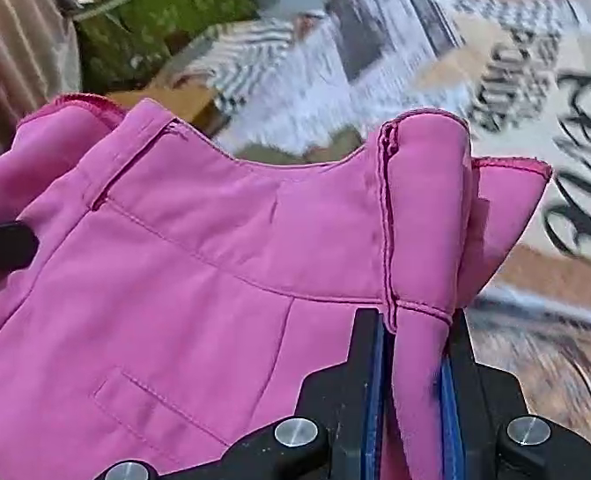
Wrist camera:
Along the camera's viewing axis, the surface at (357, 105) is 0.61m out.
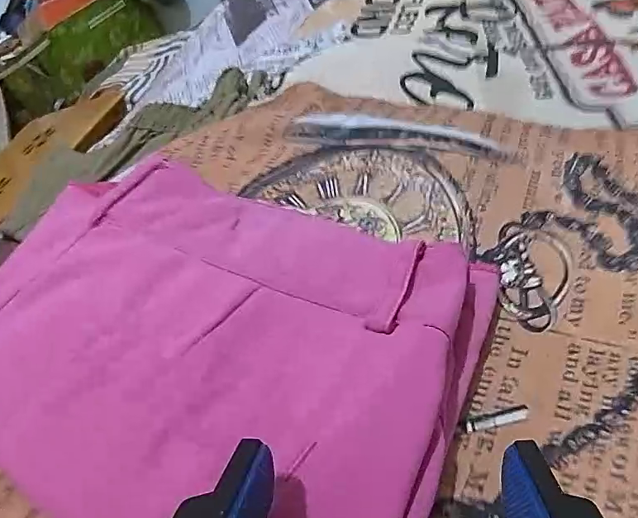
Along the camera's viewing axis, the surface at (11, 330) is 0.20m out.
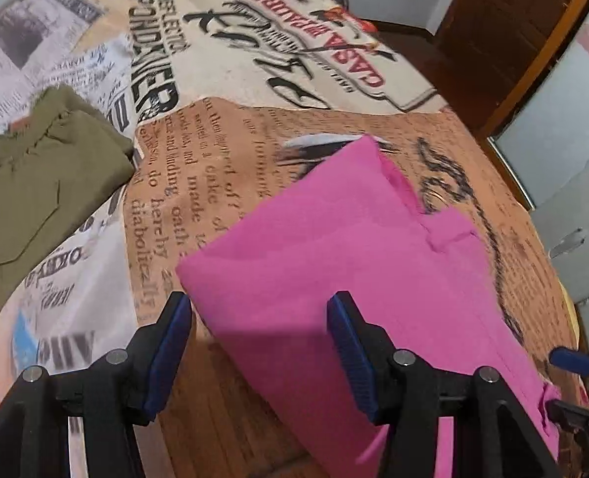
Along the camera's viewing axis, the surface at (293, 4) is 0.36m out.
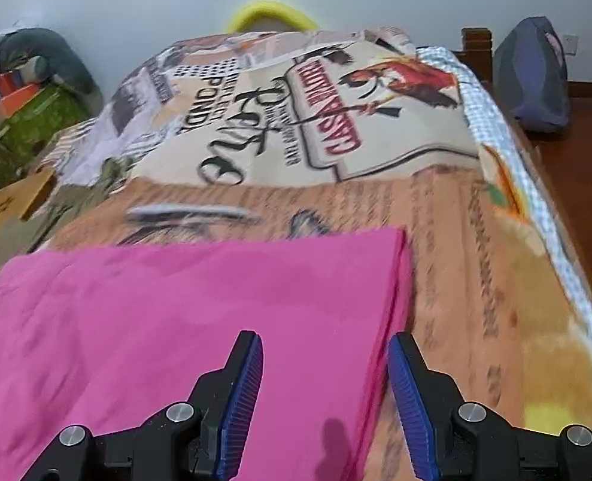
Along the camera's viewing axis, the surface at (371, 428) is 0.17m out.
